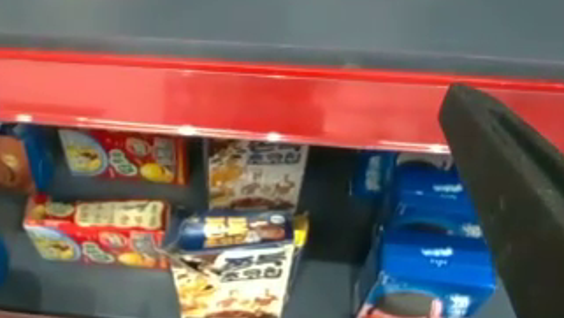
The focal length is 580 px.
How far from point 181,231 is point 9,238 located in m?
0.25

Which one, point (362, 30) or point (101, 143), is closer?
point (362, 30)

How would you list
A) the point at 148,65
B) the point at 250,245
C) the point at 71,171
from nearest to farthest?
the point at 148,65 → the point at 250,245 → the point at 71,171

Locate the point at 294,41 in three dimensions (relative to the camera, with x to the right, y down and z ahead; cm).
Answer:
(0.6, -5.8, 29.1)

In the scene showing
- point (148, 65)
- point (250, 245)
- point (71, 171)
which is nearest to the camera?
point (148, 65)

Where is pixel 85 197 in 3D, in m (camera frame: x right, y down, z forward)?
(-0.220, 0.044, 0.637)

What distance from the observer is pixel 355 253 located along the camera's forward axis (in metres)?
0.68

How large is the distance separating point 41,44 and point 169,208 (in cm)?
36.0

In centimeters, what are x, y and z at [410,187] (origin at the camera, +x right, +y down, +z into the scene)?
(11.7, 2.5, 58.1)

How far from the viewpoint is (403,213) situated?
568mm

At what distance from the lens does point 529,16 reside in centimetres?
32.1

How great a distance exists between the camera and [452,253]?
54.6 cm

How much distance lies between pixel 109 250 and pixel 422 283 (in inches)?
12.23

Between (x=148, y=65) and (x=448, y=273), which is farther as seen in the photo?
(x=448, y=273)

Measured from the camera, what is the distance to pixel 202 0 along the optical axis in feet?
1.00

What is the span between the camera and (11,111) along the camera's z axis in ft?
0.95

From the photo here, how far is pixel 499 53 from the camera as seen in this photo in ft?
0.98

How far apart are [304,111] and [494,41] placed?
98mm

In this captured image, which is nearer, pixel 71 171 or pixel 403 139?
pixel 403 139

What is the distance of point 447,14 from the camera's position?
31.6 cm

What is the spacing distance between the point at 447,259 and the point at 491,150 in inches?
17.72

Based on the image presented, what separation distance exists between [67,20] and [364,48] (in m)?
0.15

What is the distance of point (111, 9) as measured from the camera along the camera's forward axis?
29.5 cm
